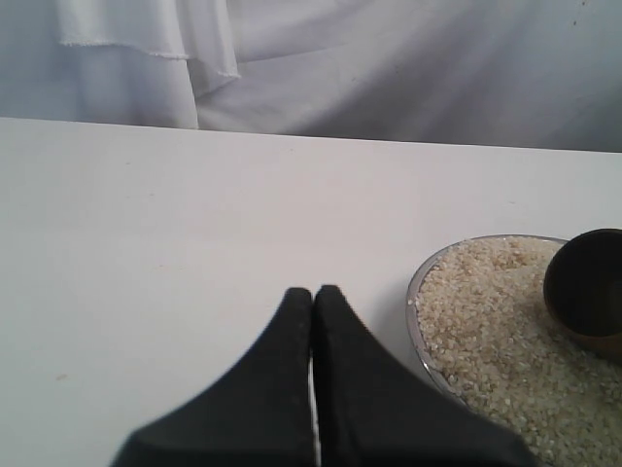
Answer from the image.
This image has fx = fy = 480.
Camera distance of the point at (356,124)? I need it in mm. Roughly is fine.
875 mm

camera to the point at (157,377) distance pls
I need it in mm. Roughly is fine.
333 mm

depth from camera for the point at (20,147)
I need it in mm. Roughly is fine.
575 mm

